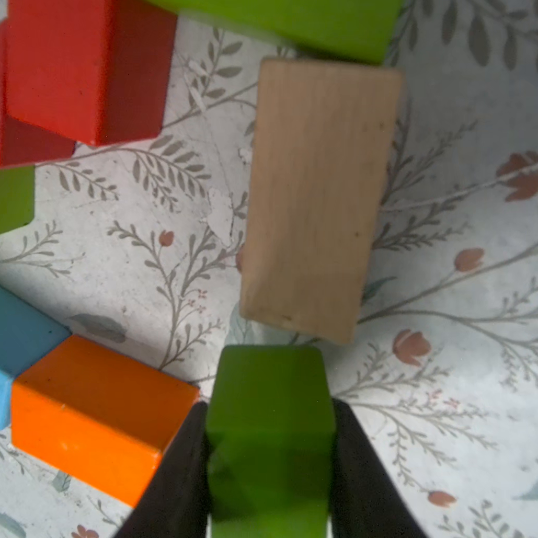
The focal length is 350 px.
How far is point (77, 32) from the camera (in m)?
0.084
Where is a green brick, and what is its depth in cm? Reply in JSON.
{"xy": [269, 425], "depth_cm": 7.8}
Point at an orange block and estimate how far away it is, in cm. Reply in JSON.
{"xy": [101, 410], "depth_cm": 12.1}
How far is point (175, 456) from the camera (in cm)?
7.3
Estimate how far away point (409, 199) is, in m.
0.102
